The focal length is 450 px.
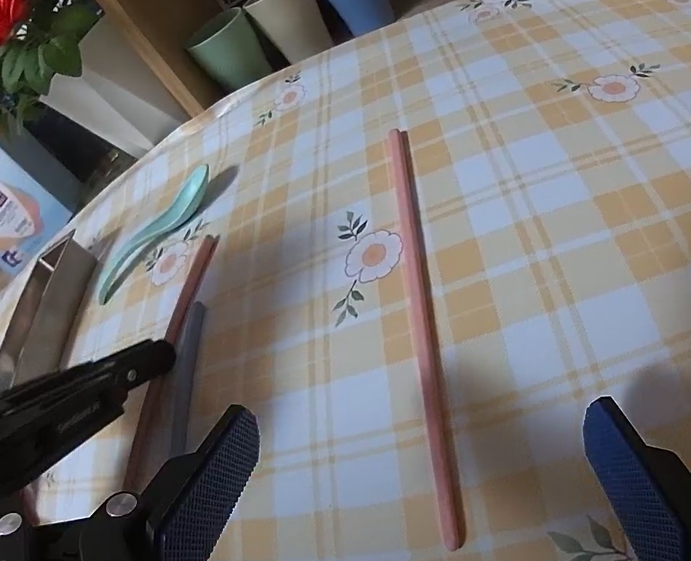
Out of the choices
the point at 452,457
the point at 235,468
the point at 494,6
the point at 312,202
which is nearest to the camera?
the point at 235,468

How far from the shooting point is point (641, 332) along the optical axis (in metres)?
0.132

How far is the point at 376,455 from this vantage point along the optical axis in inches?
6.27

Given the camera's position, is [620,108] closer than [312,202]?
Yes

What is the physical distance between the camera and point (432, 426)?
0.154m

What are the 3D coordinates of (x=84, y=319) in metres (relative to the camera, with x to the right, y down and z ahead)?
(-0.235, 0.032, 0.352)

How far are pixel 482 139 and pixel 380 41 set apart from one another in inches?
7.84

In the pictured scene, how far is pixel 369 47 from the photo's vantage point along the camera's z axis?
0.364 metres

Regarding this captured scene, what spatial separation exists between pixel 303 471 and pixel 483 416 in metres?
0.076

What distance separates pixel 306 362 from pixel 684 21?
1.091 feet

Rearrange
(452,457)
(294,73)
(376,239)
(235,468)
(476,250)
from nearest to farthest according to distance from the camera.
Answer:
(235,468)
(452,457)
(476,250)
(376,239)
(294,73)

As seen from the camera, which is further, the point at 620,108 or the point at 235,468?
the point at 620,108

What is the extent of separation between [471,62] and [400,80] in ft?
0.177

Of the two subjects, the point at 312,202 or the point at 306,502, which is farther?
the point at 312,202

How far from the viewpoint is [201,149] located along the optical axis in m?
0.400

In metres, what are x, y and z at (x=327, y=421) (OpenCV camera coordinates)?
(-0.008, 0.057, 0.178)

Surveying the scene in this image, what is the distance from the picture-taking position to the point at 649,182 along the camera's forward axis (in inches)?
6.37

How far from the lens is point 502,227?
0.188 metres

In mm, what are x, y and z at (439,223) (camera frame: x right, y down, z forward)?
(44, -27, 208)

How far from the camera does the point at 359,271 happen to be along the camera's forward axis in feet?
0.709

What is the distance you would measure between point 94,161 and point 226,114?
461mm

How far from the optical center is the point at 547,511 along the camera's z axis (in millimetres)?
118

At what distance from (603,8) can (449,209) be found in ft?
0.747
